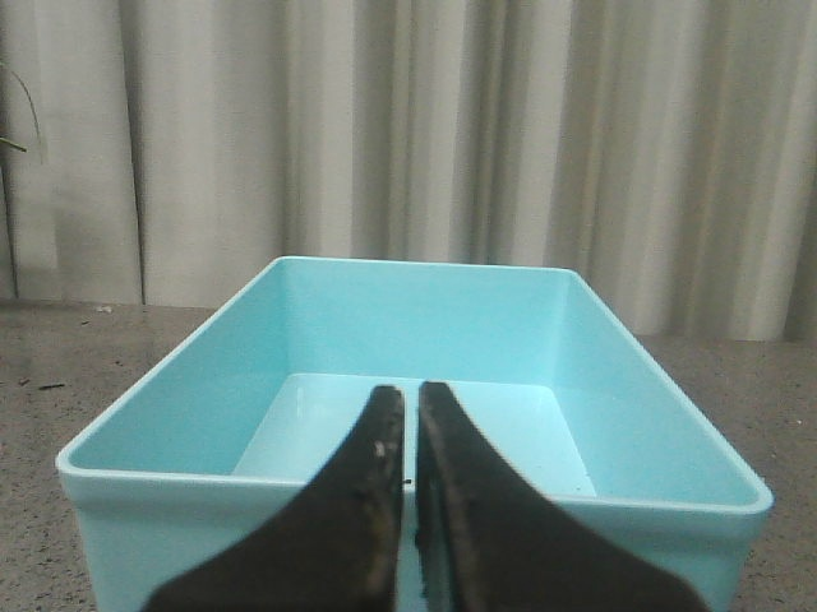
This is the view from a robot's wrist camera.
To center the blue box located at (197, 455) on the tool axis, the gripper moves 11 centimetres left and 13 centimetres down.
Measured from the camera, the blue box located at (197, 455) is 33 centimetres away.
